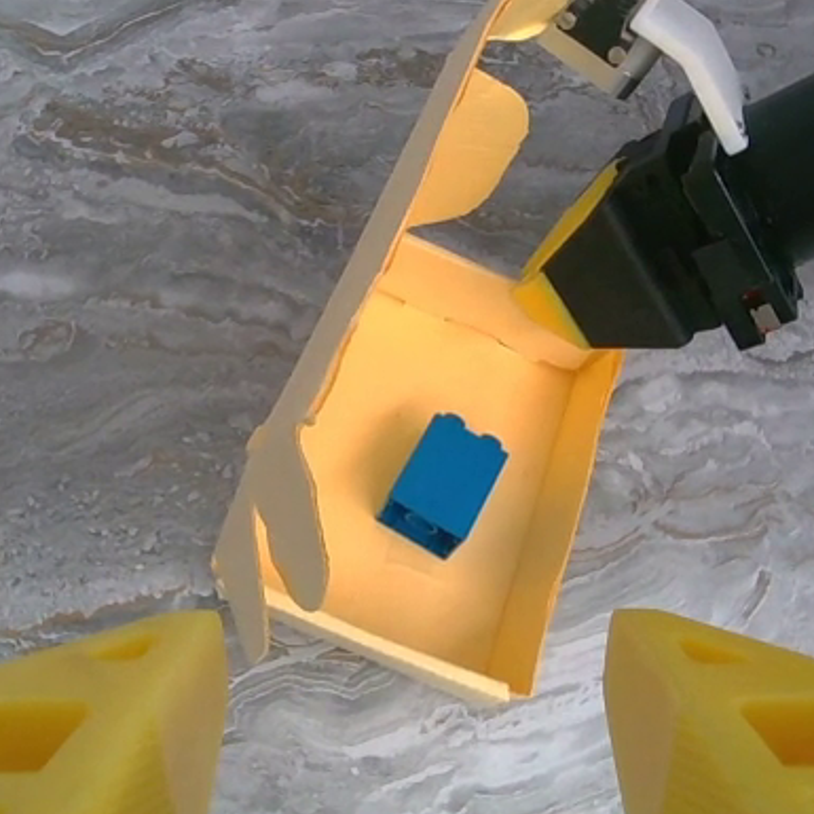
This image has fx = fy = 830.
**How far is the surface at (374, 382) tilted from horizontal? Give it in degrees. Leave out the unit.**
2

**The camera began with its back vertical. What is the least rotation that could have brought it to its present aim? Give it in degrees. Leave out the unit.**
64

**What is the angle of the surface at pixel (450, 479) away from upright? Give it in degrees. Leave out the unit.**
86

